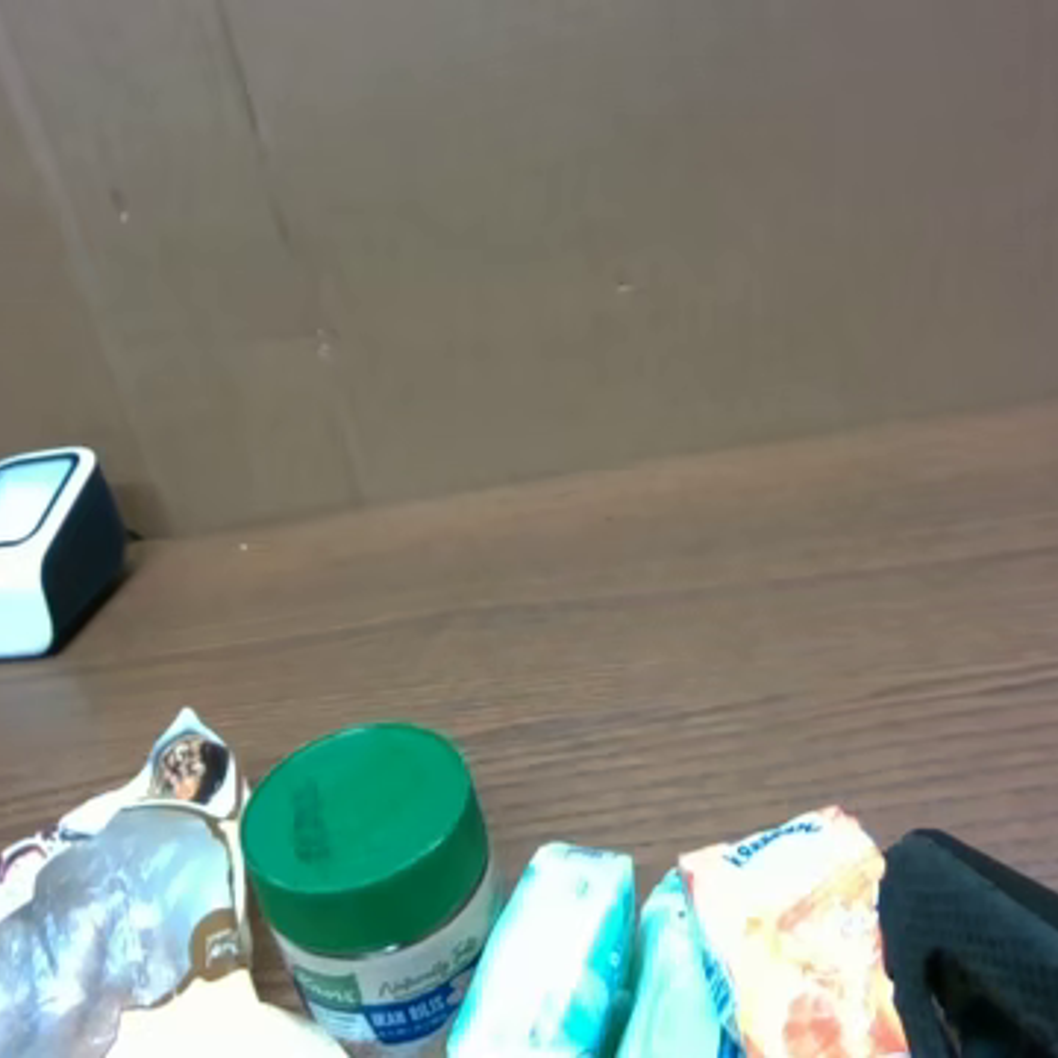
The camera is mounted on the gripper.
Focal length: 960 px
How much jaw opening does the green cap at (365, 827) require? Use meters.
0.063 meters
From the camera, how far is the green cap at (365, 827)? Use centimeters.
25.3 centimeters
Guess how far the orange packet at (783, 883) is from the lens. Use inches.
9.8 inches
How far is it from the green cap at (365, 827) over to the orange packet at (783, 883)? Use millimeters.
111 millimeters
